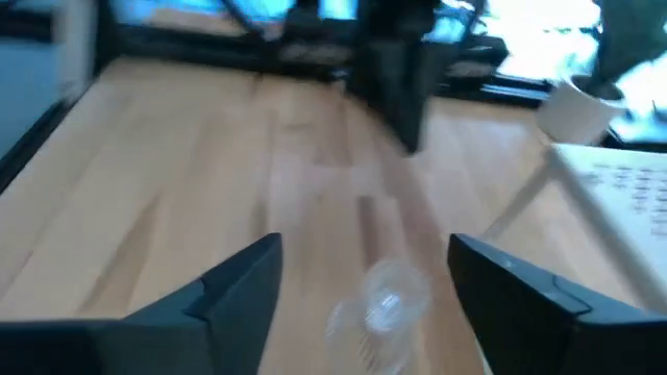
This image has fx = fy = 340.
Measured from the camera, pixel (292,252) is 295 mm away.
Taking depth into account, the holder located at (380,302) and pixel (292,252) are 86 mm apart.
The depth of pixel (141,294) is 248 mm.
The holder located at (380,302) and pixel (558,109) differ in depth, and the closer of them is the holder located at (380,302).
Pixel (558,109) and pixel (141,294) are 566 mm apart.
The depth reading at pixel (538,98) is 525 mm.
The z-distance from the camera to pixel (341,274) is 289 mm.
